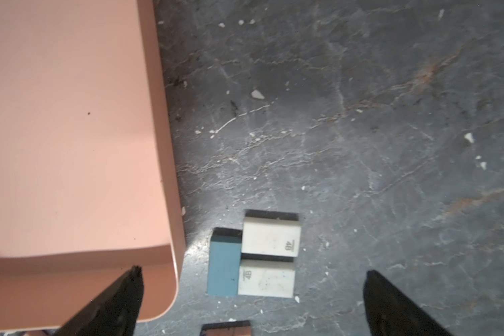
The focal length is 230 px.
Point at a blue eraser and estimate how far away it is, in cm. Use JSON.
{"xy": [224, 244], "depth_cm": 17.6}
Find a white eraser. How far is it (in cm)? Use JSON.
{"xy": [266, 278], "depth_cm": 18.2}
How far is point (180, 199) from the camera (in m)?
0.179
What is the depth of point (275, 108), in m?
0.168
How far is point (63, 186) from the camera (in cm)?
17.3
